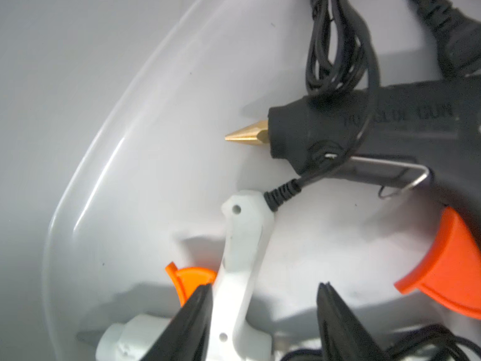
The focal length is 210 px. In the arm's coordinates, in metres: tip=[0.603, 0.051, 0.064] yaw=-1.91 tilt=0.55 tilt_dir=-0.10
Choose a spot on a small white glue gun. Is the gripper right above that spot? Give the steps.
Small white glue gun: pixel (244, 250)
Spot straight below the gripper: (272, 268)
Error right in the image ~ -0.011 m
Error up in the image ~ 0.016 m
Image right, in the arm's axes = (cos(yaw), sin(yaw)) = (cos(-1.91), sin(-1.91)) = (-0.333, -0.943)
Image up, in the arm's axes = (-sin(yaw), cos(yaw)) = (0.943, -0.333)
Move = error right * image right + error up * image up = -0.011 * (-0.333, -0.943) + 0.016 * (0.943, -0.333) = (0.019, 0.005) m
Target = tip + move = (0.603, 0.051) + (0.019, 0.005) = (0.622, 0.056) m
Distance to move = sqrt(0.019**2 + 0.005**2) = 0.01965 m
Lined up (within 0.02 m)? 0.01965 < 0.02, so yes
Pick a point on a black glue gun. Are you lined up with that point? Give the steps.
Black glue gun: pixel (423, 136)
Spot straight below the gripper: (272, 268)
Error right in the image ~ 0.065 m
Error up in the image ~ 0.065 m
Image right, in the arm's axes = (cos(yaw), sin(yaw)) = (cos(-1.91), sin(-1.91)) = (-0.333, -0.943)
Image up, in the arm's axes = (-sin(yaw), cos(yaw)) = (0.943, -0.333)
Move = error right * image right + error up * image up = 0.065 * (-0.333, -0.943) + 0.065 * (0.943, -0.333) = (0.040, -0.083) m
Target = tip + move = (0.603, 0.051) + (0.040, -0.083) = (0.643, -0.032) m
Distance to move = sqrt(0.040**2 + (-0.083)**2) = 0.092 m
Lined up (within 0.02 m)? 0.092 >= 0.02, so no
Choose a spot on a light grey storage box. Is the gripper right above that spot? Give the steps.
Light grey storage box: pixel (98, 120)
Spot straight below the gripper: (272, 268)
Error right in the image ~ -0.101 m
Error up in the image ~ 0.082 m
Image right, in the arm's axes = (cos(yaw), sin(yaw)) = (cos(-1.91), sin(-1.91)) = (-0.333, -0.943)
Image up, in the arm's axes = (-sin(yaw), cos(yaw)) = (0.943, -0.333)
Move = error right * image right + error up * image up = -0.101 * (-0.333, -0.943) + 0.082 * (0.943, -0.333) = (0.111, 0.068) m
Target = tip + move = (0.603, 0.051) + (0.111, 0.068) = (0.714, 0.119) m
Distance to move = sqrt(0.111**2 + 0.068**2) = 0.130 m
Lined up (within 0.02 m)? 0.130 >= 0.02, so no
